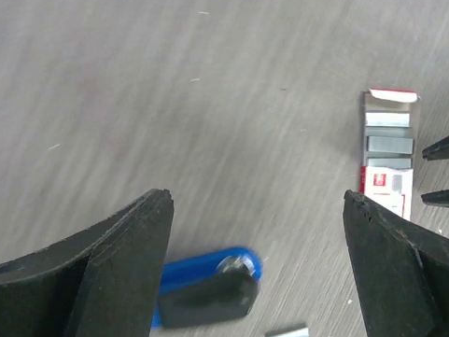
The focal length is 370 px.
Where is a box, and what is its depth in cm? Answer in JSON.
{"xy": [388, 109], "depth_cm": 29.6}
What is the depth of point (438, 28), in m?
0.298
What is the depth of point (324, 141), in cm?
29.3
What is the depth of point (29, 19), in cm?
27.3
